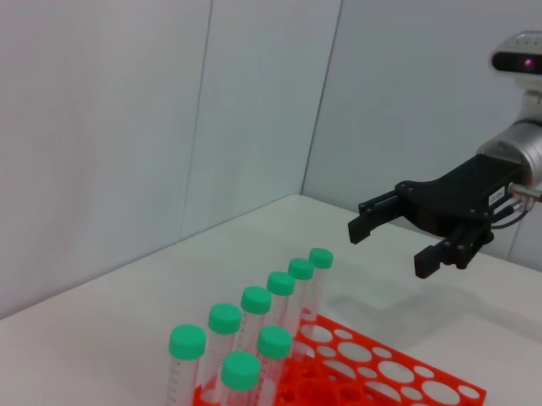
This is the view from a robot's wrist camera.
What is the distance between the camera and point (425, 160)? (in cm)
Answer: 89.7
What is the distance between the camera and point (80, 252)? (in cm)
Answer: 53.5
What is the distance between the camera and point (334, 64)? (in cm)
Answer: 93.0
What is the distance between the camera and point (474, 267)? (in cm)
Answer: 80.7
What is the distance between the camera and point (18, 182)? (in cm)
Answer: 44.1
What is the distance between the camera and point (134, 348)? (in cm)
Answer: 45.9
